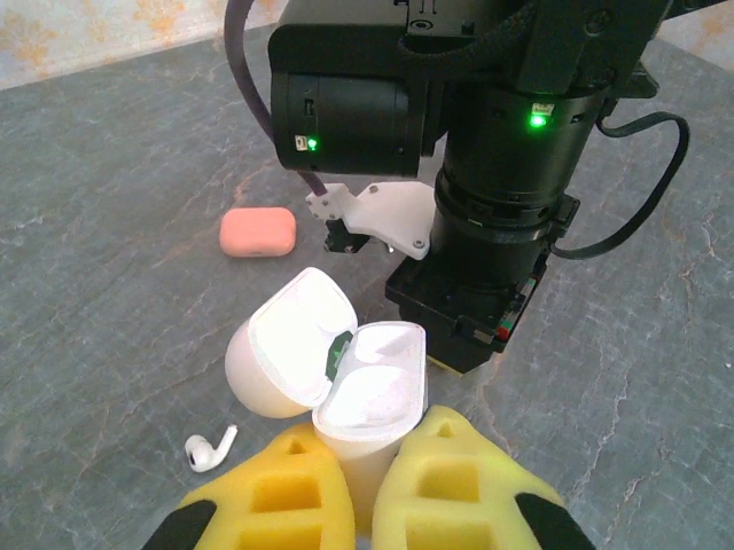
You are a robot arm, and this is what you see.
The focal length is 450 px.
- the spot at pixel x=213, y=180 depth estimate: 412 mm
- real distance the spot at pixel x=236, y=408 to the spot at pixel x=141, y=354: 79 mm
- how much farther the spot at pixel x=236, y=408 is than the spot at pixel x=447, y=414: 203 mm
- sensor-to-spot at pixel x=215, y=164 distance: 425 mm
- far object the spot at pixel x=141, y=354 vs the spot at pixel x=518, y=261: the spot at pixel x=141, y=354
